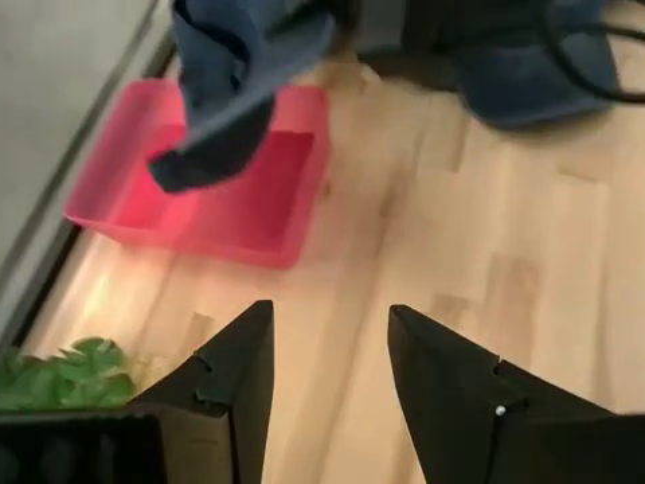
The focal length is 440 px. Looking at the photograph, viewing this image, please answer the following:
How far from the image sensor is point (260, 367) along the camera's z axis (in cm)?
8.1

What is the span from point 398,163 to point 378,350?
0.631ft

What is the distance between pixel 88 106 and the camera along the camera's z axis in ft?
6.370

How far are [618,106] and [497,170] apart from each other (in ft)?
0.428

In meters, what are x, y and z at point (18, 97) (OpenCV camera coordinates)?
(-1.521, -0.723, 2.072)

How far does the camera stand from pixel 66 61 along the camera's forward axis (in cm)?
210.2

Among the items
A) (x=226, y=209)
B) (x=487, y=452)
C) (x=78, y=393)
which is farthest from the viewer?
(x=226, y=209)

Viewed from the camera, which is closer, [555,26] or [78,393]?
[78,393]

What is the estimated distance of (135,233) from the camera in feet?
1.430

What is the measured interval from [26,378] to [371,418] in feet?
0.958

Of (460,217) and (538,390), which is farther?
(460,217)

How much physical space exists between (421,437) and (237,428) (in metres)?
0.041

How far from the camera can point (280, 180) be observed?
475 mm

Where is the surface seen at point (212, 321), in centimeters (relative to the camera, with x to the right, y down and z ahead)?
(-10.9, 7.9, 42.4)

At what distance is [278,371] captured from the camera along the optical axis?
1.285 ft

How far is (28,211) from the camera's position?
176.7cm

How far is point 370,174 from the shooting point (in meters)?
0.457

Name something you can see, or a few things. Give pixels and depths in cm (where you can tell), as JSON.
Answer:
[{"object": "hat", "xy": [226, 79]}, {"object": "bin", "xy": [132, 202], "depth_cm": 50.4}]
